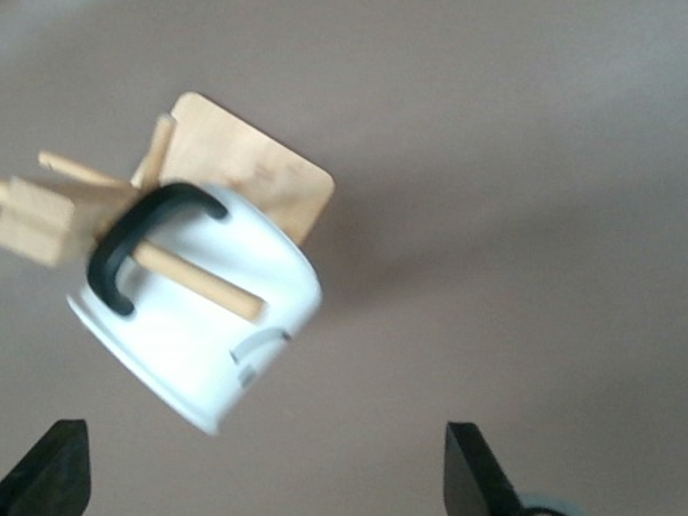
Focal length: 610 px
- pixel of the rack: [99, 212]
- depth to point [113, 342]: 26.5 cm
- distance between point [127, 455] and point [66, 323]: 13.8 cm
